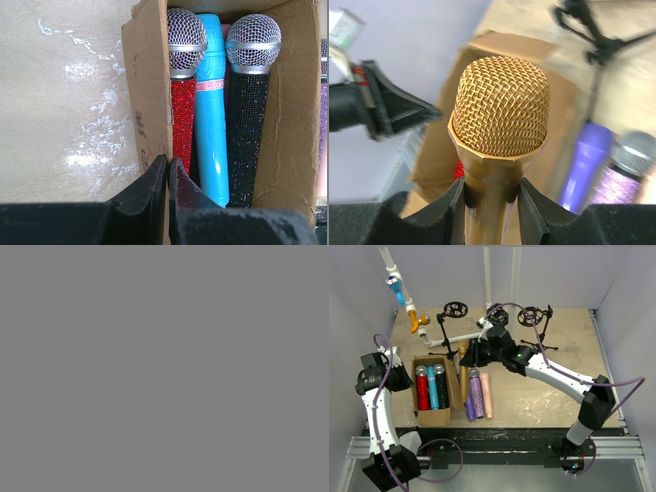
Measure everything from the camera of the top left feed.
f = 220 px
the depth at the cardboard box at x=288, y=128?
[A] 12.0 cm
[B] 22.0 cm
[B] 22.0 cm
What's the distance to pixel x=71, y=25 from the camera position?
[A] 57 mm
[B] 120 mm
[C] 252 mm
[C] 252 mm
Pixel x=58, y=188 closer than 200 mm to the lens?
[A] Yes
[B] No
[B] No
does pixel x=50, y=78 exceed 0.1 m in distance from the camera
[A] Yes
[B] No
[A] Yes
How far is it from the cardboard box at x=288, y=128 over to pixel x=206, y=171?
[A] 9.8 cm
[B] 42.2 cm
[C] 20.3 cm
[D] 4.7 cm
[A] 9.8 cm
